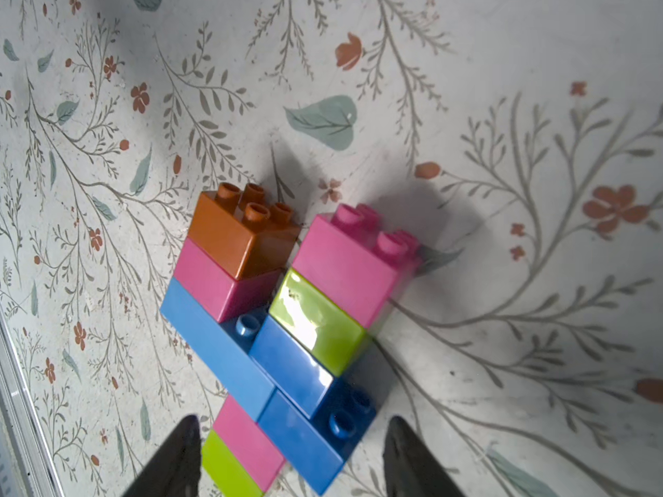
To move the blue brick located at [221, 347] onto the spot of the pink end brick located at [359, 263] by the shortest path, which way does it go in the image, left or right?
right
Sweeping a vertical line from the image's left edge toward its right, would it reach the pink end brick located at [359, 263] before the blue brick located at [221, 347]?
no
